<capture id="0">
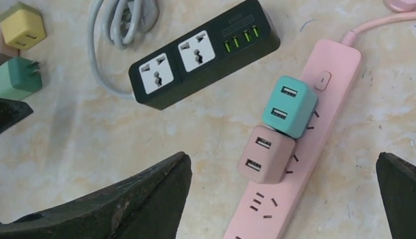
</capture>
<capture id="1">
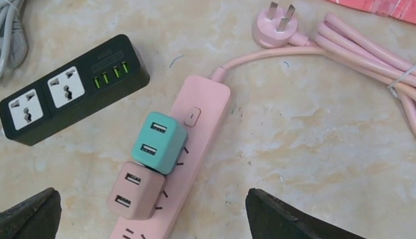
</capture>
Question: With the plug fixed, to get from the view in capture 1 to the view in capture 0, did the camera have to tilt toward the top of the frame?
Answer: no

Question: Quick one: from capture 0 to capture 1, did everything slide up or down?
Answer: down

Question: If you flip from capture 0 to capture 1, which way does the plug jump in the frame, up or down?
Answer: down

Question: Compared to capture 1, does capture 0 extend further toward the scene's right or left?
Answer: left

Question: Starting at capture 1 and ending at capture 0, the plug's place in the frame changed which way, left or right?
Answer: right

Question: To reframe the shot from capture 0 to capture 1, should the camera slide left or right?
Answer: right

